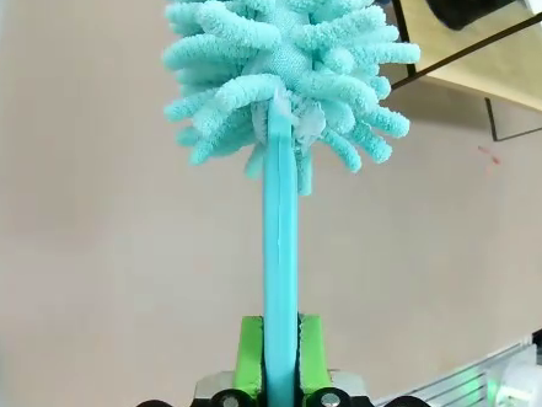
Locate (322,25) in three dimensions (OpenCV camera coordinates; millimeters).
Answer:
(16, -53, 126)

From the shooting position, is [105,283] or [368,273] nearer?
[105,283]

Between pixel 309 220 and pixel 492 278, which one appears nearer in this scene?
pixel 309 220

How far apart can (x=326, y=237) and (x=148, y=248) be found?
0.223m

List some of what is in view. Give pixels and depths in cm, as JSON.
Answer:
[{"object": "teal duster", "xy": [283, 44], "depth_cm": 12.6}]

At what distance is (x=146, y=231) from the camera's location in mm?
448

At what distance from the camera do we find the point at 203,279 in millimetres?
470

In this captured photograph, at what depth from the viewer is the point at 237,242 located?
495 millimetres

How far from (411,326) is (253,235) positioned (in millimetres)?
279

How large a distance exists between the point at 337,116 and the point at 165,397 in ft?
1.303

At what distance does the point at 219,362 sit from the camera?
464mm

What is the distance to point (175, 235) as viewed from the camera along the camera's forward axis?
1.518ft

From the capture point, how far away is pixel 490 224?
0.730m

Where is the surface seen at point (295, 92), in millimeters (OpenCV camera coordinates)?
(7, -33, 131)

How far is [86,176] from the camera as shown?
0.426m

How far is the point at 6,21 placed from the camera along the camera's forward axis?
1.316 ft

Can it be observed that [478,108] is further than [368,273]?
Yes

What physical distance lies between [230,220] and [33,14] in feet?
1.072
